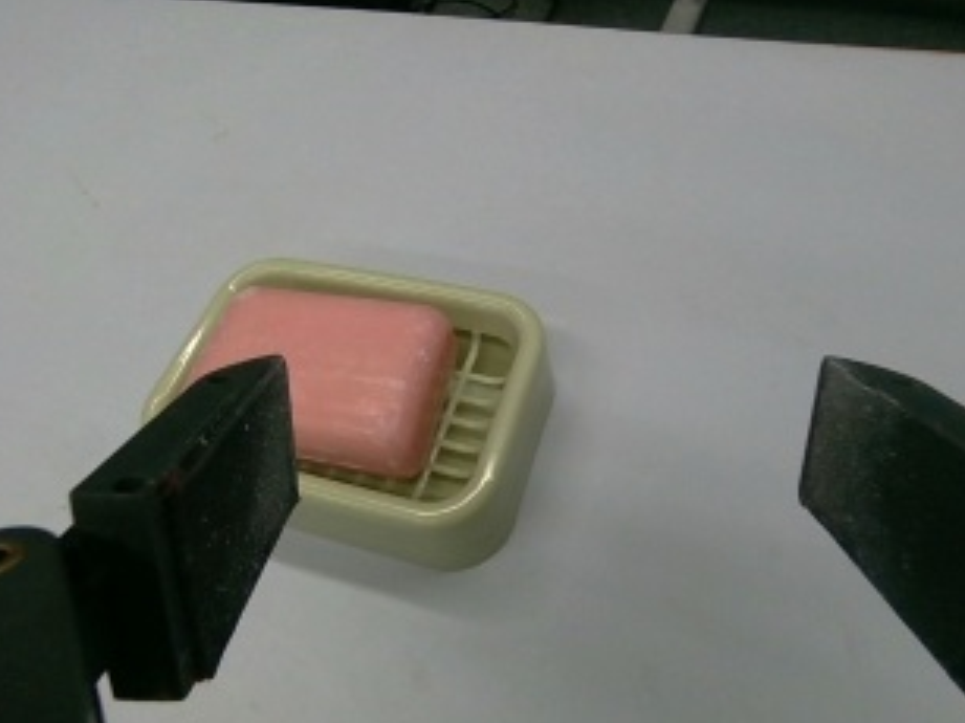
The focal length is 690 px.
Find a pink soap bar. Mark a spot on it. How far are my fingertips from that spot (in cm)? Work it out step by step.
Where the fingertips would meet: at (546, 410), depth ~ 11.2 cm
Pink soap bar: at (366, 347), depth ~ 20.7 cm
Ahead = object depth - fingertip depth = 20.7 - 11.2 = 9.5 cm
Right of the fingertips ~ -4.7 cm
Down from the fingertips ~ -1.3 cm
Total distance = sqrt(ahead**2 + right**2 + down**2) = sqrt(9.5**2 + (-4.7)**2 + (-1.3)**2) = 10.7 cm
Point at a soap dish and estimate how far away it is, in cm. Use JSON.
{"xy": [435, 520], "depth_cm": 18.8}
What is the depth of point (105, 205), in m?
0.337
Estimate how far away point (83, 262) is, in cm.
31.5
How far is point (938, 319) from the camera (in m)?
0.238
